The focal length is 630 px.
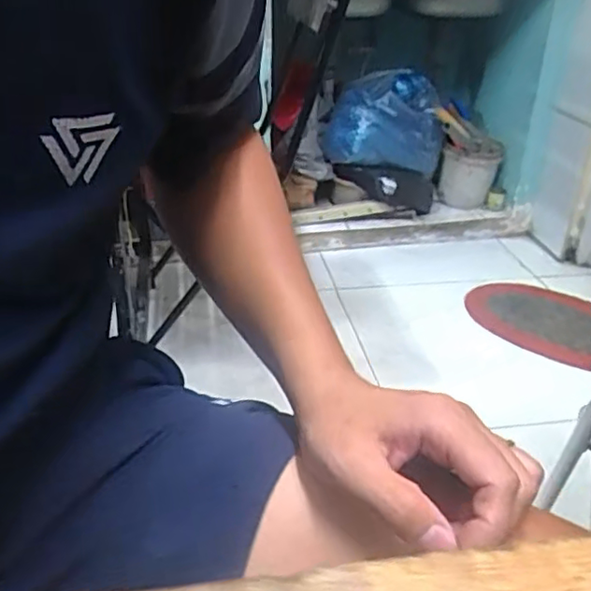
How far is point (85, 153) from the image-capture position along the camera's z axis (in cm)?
27.2

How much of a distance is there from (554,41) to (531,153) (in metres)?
0.293

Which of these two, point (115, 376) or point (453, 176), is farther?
point (453, 176)

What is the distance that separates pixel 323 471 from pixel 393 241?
1530mm

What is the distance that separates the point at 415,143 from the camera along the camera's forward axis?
67.80 inches

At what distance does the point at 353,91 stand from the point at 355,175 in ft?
0.761

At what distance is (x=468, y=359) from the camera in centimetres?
172.1

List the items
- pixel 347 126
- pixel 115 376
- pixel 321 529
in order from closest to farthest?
1. pixel 321 529
2. pixel 115 376
3. pixel 347 126

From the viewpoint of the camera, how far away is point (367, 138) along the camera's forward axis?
1.713m

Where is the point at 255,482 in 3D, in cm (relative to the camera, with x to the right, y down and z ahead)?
(-2.2, 10.3, 34.6)

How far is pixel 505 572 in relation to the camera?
150 millimetres

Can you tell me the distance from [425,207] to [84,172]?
63.73 inches

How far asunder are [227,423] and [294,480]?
6.8cm

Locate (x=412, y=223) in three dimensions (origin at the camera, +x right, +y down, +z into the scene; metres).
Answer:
(0.343, -0.209, 1.829)

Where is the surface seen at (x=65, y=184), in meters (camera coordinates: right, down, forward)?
(-0.100, -0.048, 0.274)

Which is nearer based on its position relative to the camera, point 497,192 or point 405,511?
point 405,511

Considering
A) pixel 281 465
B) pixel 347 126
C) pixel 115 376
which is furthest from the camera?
pixel 347 126

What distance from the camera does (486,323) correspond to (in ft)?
4.891

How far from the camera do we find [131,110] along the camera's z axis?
0.905 ft

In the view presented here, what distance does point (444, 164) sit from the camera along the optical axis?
1.788 meters

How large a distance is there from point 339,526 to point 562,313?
1.222m

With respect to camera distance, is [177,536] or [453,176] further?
[453,176]

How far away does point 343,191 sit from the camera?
1.787m
